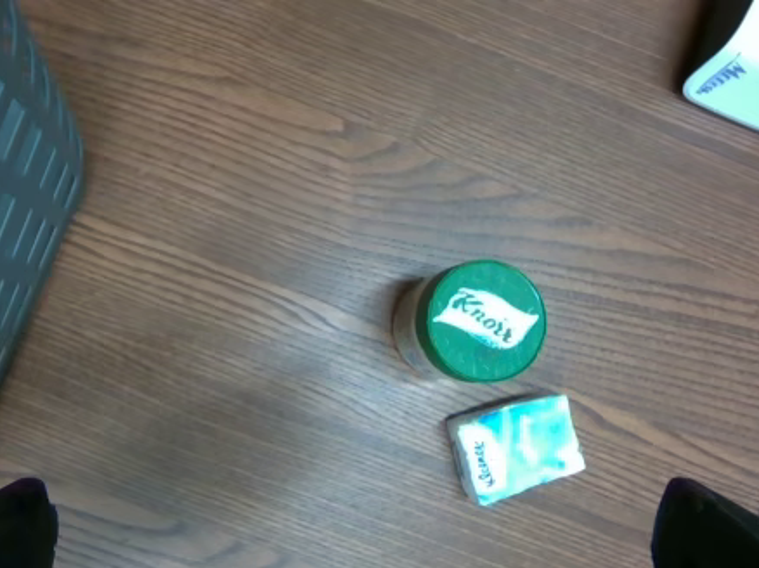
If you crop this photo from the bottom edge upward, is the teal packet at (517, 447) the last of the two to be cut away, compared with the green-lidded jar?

no

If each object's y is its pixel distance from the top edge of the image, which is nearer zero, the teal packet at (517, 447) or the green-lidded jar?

the green-lidded jar

